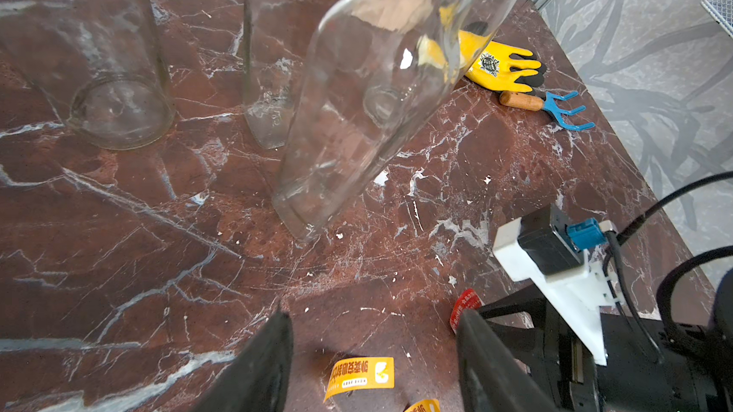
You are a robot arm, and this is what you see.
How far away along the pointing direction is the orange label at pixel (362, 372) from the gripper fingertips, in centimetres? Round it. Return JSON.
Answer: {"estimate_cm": 7}
